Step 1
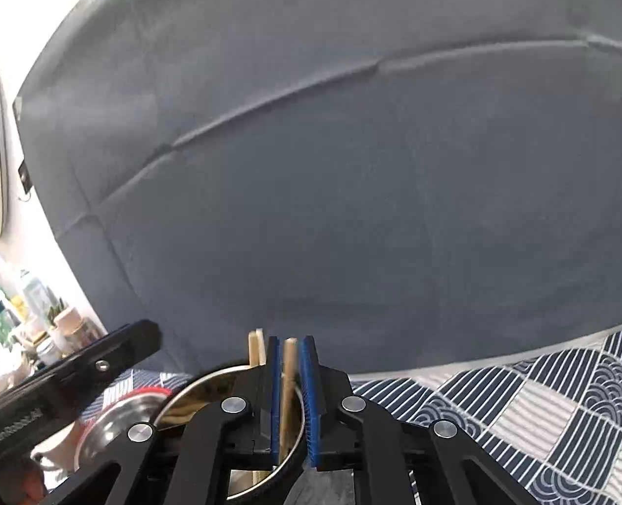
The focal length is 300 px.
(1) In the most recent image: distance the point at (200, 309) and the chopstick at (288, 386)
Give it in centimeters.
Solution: 28.9
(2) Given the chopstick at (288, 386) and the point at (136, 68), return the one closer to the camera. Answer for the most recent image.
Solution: chopstick at (288, 386)
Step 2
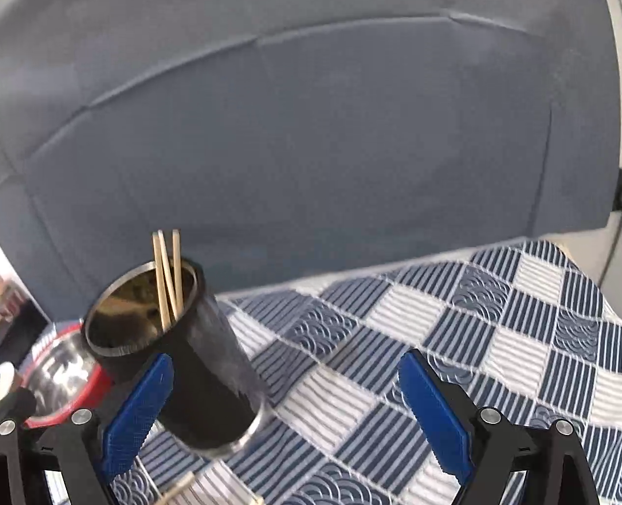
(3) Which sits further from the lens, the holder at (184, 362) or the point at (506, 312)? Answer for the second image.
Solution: point at (506, 312)
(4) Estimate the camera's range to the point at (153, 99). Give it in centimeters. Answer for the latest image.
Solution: 26.8
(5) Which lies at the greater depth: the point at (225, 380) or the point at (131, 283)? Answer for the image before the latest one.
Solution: point at (131, 283)
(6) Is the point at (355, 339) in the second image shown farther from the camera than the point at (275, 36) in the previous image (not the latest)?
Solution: Yes
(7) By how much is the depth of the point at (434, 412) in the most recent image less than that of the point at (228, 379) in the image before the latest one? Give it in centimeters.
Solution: 10.3
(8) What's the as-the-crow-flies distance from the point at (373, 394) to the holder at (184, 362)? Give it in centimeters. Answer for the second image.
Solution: 18.6
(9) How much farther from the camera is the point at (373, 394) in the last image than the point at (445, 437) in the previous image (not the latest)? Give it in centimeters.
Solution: 20.6
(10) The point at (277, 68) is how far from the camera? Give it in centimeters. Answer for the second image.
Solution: 26.5
